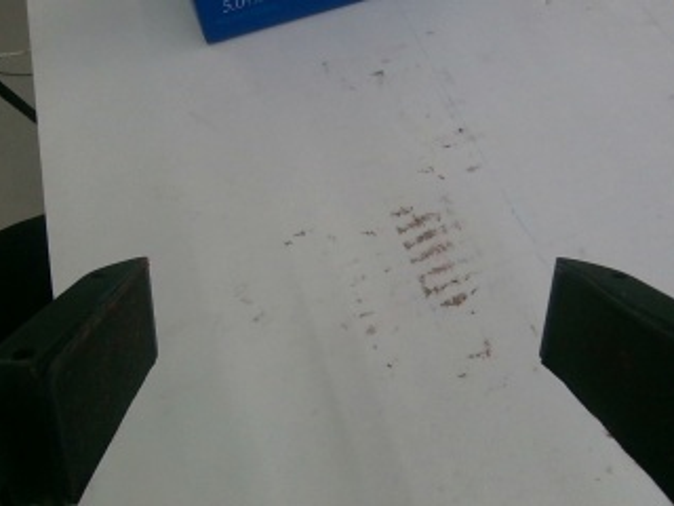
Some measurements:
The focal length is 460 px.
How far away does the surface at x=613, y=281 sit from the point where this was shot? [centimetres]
8.7 cm.
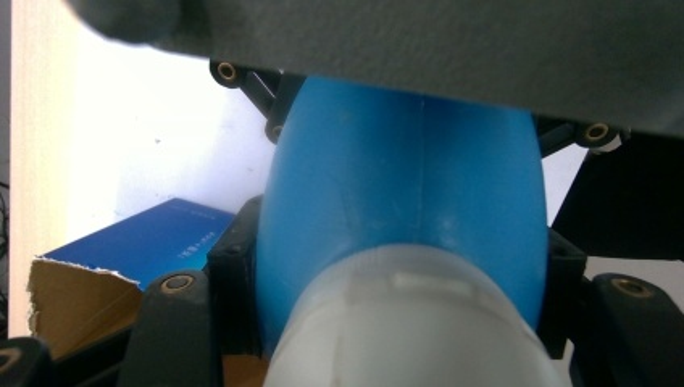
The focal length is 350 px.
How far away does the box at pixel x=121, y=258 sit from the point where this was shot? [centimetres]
24.7 cm.
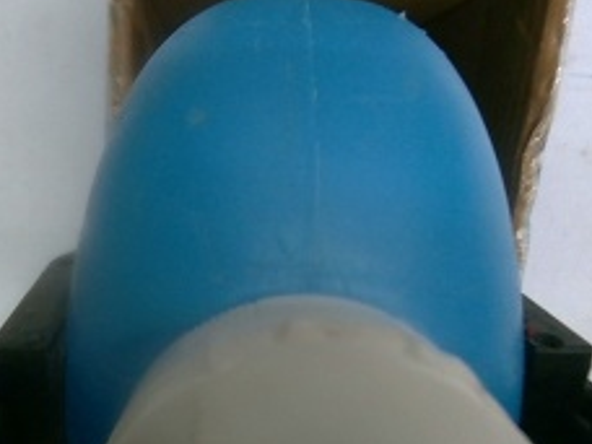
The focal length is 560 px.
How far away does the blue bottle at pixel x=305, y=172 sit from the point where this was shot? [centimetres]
8.1 cm.
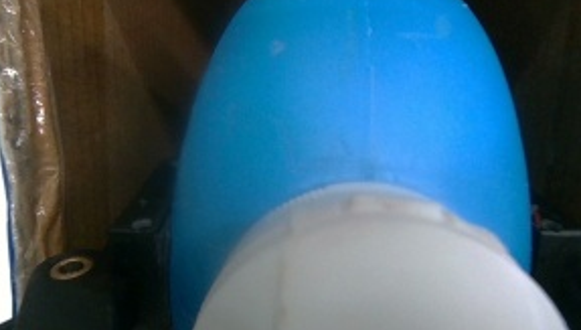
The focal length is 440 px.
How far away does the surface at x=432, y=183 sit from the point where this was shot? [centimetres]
7.7 cm.
